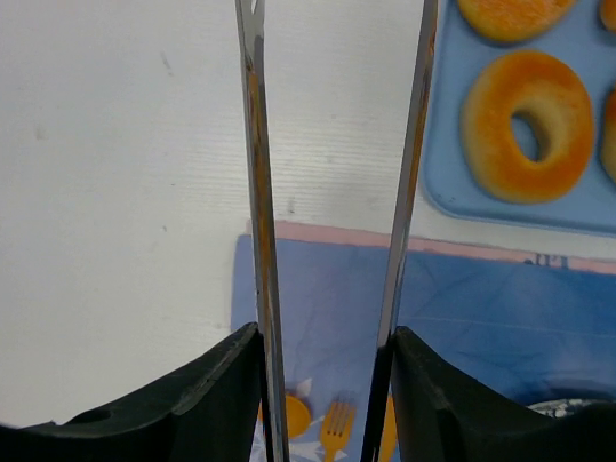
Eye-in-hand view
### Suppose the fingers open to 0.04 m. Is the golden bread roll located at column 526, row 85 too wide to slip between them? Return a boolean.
True

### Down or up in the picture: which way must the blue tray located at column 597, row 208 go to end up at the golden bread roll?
up

